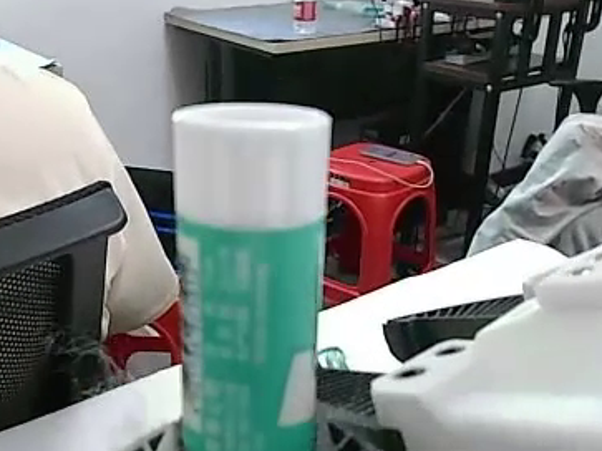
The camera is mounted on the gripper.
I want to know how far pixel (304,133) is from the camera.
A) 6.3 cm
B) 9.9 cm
B) 9.9 cm
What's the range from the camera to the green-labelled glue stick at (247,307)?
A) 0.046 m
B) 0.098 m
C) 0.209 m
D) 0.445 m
B) 0.098 m
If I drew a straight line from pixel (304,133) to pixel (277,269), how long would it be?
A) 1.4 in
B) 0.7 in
B) 0.7 in
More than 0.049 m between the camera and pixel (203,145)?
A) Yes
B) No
A) Yes
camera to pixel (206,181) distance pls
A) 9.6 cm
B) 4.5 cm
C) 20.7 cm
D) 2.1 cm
A) 9.6 cm
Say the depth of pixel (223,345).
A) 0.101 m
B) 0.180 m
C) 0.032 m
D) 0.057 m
A) 0.101 m
